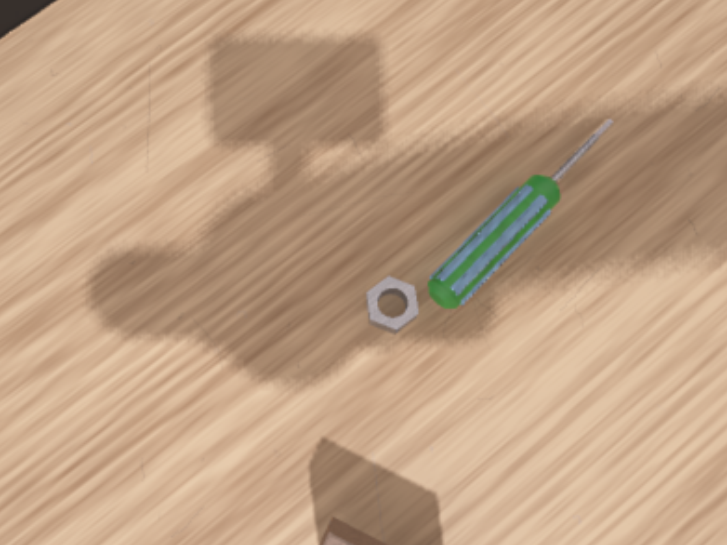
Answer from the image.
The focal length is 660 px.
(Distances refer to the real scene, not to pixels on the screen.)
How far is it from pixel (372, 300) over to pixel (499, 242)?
About 5cm
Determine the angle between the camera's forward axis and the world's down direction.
About 16°
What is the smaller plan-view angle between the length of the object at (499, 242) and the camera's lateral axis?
About 46°
